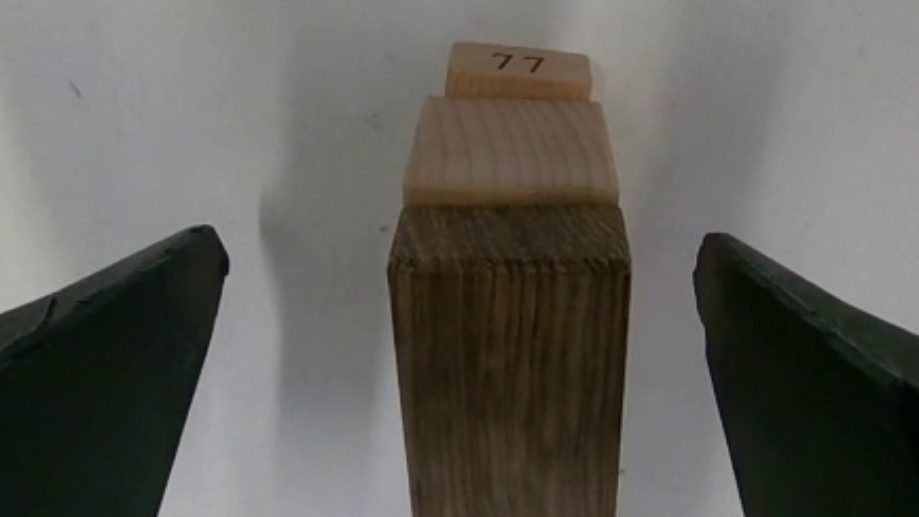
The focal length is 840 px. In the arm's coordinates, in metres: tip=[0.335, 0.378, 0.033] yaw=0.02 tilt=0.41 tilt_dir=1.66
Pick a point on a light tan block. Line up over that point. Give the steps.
Light tan block: pixel (479, 149)
Going straight down, the gripper lands at: (455, 247)
Error right in the image ~ 0.005 m
Error up in the image ~ 0.028 m
Image right, in the arm's axes = (cos(yaw), sin(yaw)) = (cos(0.02), sin(0.02)) = (1.000, 0.020)
Image up, in the arm's axes = (-sin(yaw), cos(yaw)) = (-0.020, 1.000)
Move = error right * image right + error up * image up = 0.005 * (1.000, 0.020) + 0.028 * (-0.020, 1.000) = (0.004, 0.028) m
Goal = tip + move = (0.335, 0.378) + (0.004, 0.028) = (0.339, 0.406) m
Length of the move = sqrt(0.004**2 + 0.028**2) = 0.028 m
Lined up to begin with (within 0.02 m)? 0.028 >= 0.02, so no
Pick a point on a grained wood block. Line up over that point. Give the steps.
Grained wood block: pixel (507, 295)
Going straight down, the gripper lands at: (455, 247)
Error right in the image ~ 0.009 m
Error up in the image ~ 0.021 m, ignoring height (the point only appears below the landing spot because of the viewpoint)
Image right, in the arm's axes = (cos(yaw), sin(yaw)) = (cos(0.02), sin(0.02)) = (1.000, 0.020)
Image up, in the arm's axes = (-sin(yaw), cos(yaw)) = (-0.020, 1.000)
Move = error right * image right + error up * image up = 0.009 * (1.000, 0.020) + 0.021 * (-0.020, 1.000) = (0.009, 0.021) m
Goal = tip + move = (0.335, 0.378) + (0.009, 0.021) = (0.344, 0.399) m
Length of the move = sqrt(0.009**2 + 0.021**2) = 0.023 m
Lined up to begin with (within 0.02 m)? 0.023 >= 0.02, so no
